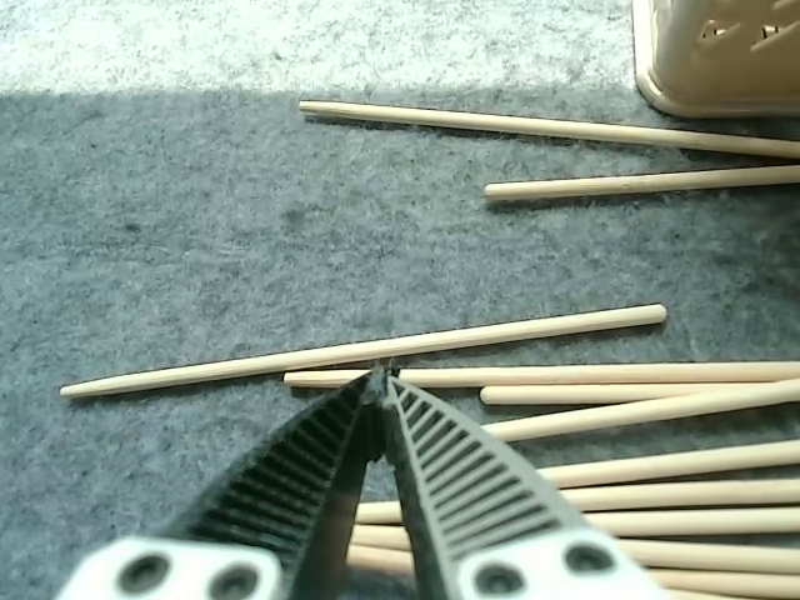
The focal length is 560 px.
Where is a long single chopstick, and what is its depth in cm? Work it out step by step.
Pixel: (364, 350)
Opposite edges: (60, 391), (665, 312)
Size in the image = √((665 − 60)² + (391 − 312)²) = 610 px
Actual size ≈ 19.2 cm
Distance from the camera = focal length × actual size ÷ size in the image = 560 × 19.2 ÷ 610 = 17.6 cm
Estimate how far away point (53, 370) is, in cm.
19.2
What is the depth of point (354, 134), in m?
0.22
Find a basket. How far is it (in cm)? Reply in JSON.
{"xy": [724, 56], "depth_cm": 17.6}
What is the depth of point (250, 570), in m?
0.07
